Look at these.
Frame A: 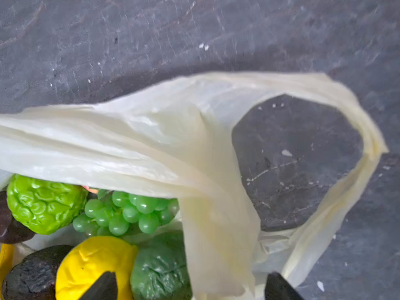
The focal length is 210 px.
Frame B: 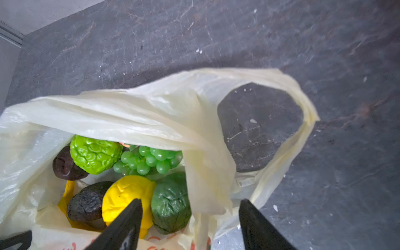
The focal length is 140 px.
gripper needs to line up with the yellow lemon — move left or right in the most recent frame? left
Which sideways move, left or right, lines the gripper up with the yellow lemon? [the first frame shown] left
